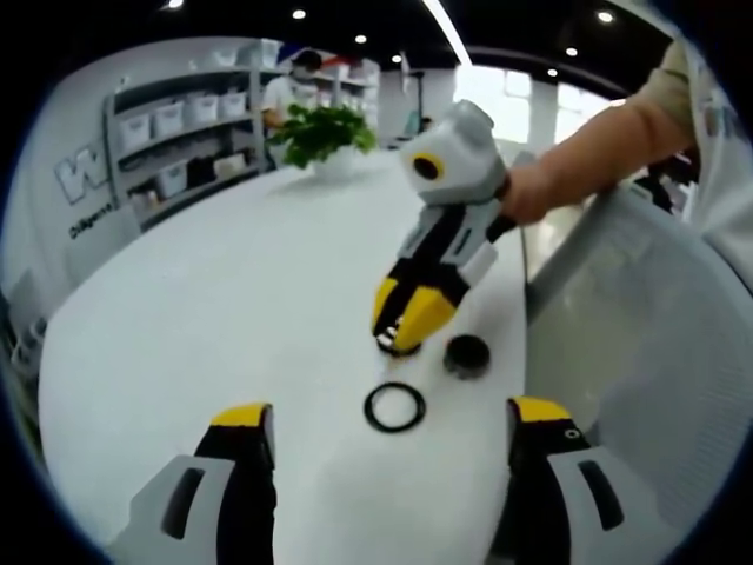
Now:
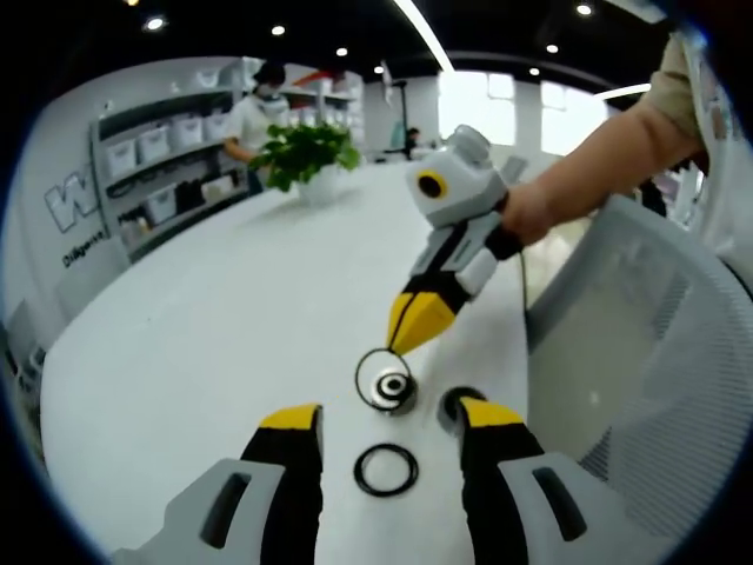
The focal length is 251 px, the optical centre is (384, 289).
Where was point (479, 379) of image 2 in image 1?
[481, 337]
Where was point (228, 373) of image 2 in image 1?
[245, 323]
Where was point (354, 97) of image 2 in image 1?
[371, 84]
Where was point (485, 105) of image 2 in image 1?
[500, 101]
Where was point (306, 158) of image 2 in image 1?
[324, 137]
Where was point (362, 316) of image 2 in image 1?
[376, 278]
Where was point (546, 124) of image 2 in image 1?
[560, 124]
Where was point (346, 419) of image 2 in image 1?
[358, 363]
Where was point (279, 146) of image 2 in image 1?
[298, 125]
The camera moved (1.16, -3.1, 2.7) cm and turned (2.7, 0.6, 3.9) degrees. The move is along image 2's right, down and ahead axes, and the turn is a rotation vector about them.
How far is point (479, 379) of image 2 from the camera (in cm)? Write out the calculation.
Same point in image 1: (481, 337)
Lens distortion: too large to triangulate
Estimated depth ≈ 21.8 cm
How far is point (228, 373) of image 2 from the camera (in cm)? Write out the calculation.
Same point in image 1: (245, 323)
Lens distortion: too large to triangulate
Estimated depth ≈ 23.4 cm
